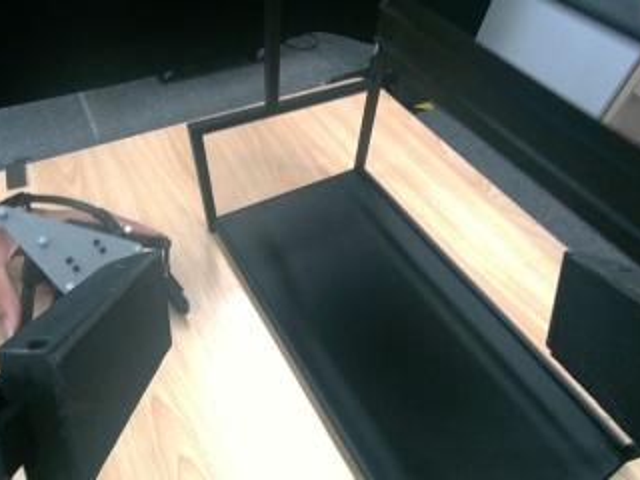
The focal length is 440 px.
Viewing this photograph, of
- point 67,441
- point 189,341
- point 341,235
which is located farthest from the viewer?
point 341,235

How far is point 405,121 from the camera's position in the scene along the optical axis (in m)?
0.607

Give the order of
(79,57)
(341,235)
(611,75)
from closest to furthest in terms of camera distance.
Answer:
(341,235) < (79,57) < (611,75)

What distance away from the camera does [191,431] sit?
318 millimetres

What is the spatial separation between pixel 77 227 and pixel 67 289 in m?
0.039

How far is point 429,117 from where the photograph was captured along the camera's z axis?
1.880m

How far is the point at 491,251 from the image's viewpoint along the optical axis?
458 mm

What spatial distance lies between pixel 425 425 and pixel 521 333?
12.4 cm

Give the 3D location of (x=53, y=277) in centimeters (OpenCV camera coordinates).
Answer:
(-16.3, 2.3, 26.5)

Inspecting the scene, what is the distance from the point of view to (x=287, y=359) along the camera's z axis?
1.185ft

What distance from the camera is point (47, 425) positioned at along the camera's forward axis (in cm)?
6.0

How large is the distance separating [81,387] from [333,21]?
6.175ft

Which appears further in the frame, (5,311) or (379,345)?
(379,345)

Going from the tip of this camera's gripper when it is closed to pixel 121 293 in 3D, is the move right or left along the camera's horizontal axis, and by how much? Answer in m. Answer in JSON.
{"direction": "left", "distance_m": 0.043}

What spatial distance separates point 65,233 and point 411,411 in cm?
27.3

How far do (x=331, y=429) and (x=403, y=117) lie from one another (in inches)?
17.28

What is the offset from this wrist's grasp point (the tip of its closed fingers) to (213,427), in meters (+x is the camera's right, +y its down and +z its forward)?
(-0.088, 0.132, 0.209)

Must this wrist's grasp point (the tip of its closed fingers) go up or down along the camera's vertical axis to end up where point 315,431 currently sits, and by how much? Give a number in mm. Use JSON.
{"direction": "down", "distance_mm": 137}

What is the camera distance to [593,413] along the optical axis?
338mm

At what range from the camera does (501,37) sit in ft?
6.095

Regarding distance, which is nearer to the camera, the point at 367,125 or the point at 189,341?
the point at 189,341

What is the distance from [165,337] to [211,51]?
1.629 meters

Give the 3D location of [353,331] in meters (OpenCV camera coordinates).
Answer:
(0.028, 0.078, 0.375)

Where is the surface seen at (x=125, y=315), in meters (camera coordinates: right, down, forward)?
(-0.034, 0.013, 0.076)

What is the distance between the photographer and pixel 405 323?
38.3 cm

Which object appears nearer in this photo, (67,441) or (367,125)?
(67,441)

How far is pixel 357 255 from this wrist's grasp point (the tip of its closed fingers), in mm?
318
